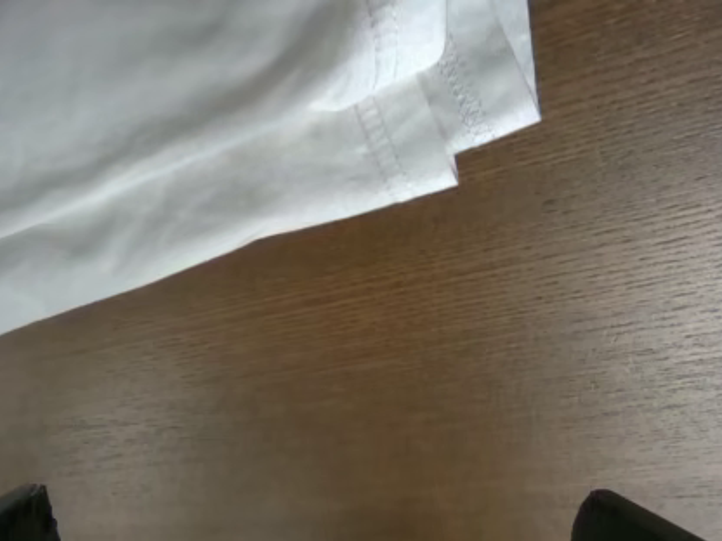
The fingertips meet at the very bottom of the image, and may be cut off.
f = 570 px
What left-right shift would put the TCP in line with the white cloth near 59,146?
Left by 9.1 cm.
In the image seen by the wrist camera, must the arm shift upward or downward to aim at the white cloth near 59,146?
Up.
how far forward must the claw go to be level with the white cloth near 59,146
Roughly 13.3 cm.
